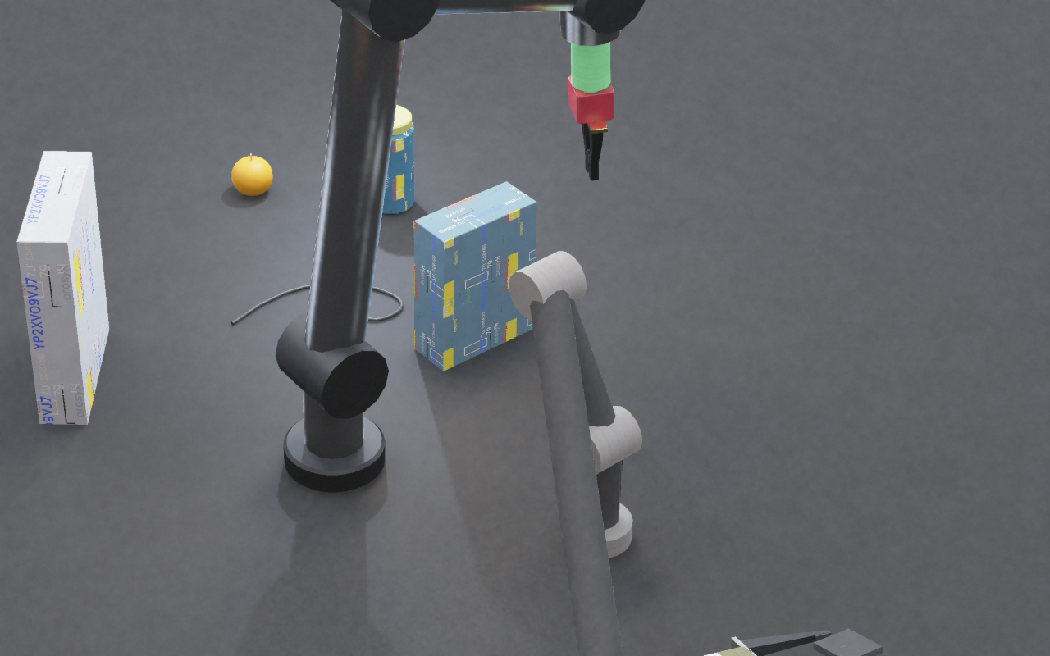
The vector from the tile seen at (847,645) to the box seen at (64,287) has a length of 1.04 metres.
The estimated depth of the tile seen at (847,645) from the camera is 2.53 metres.
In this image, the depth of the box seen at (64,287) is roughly 2.85 metres.
